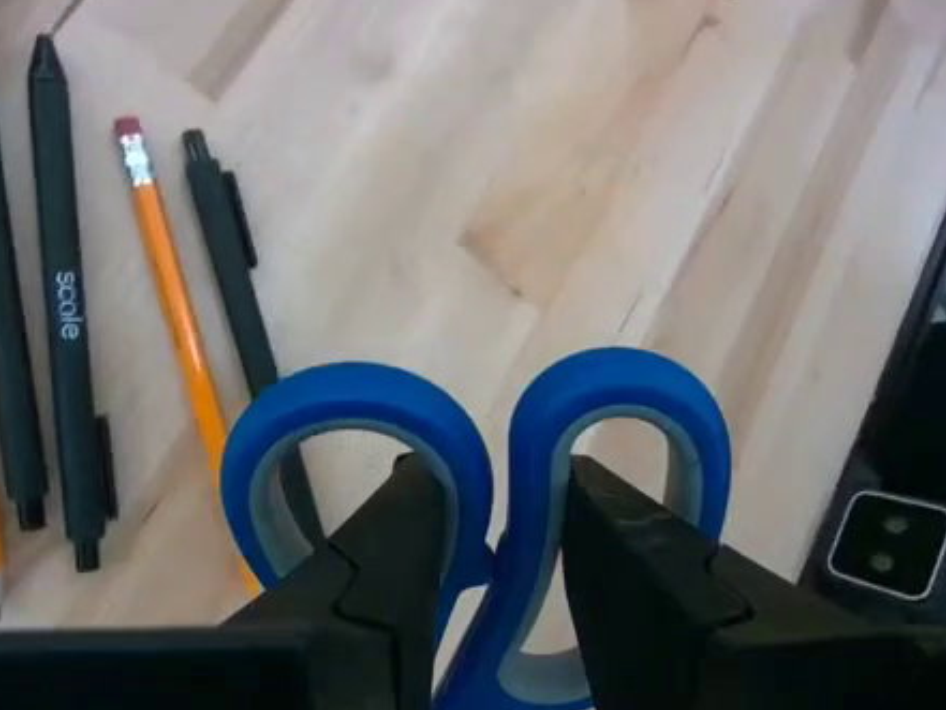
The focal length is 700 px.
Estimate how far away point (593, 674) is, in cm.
8.7
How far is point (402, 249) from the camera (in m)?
0.236
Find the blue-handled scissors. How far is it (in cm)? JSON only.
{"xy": [509, 689], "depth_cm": 11.5}
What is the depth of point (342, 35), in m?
0.226
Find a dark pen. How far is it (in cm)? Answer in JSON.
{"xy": [80, 430], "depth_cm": 18.9}
